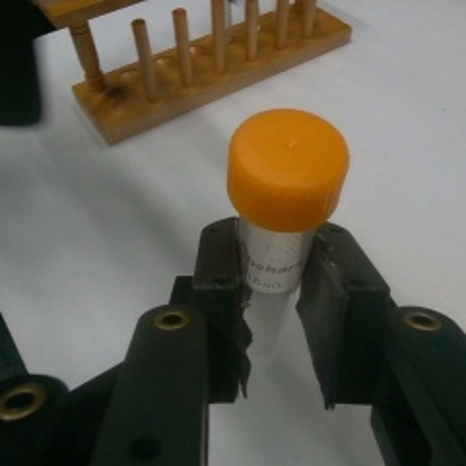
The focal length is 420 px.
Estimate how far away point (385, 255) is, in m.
0.245
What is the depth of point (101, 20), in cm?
42.7
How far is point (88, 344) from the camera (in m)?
0.218
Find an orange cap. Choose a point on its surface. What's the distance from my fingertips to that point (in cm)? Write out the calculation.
Where the fingertips would meet: pixel (263, 257), depth ~ 11.2 cm
Orange cap: pixel (290, 150), depth ~ 5.9 cm
Ahead = object depth - fingertip depth = 5.9 - 11.2 = -5.3 cm
Right of the fingertips ~ 0.0 cm
Down from the fingertips ~ -1.8 cm
Straight-line distance = sqrt(ahead**2 + right**2 + down**2) = sqrt((-5.3)**2 + 0.0**2 + (-1.8)**2) = 5.6 cm
